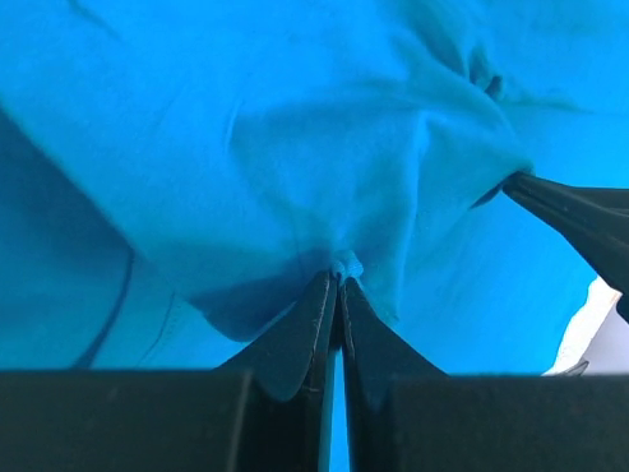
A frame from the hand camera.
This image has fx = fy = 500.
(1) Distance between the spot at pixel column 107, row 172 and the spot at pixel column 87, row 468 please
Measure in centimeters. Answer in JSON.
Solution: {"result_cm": 10.4}
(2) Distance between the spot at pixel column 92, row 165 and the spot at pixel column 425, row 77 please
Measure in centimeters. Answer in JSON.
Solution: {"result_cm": 11.3}
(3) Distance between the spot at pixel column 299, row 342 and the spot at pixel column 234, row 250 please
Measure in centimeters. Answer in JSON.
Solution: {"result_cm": 5.9}
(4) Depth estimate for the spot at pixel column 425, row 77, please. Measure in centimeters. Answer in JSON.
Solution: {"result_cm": 17.4}
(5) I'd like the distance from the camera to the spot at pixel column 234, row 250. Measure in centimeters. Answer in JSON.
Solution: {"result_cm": 14.5}
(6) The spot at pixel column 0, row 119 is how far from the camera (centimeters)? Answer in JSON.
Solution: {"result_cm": 10.9}
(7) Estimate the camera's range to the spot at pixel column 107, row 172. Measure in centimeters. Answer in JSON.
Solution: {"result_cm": 12.3}
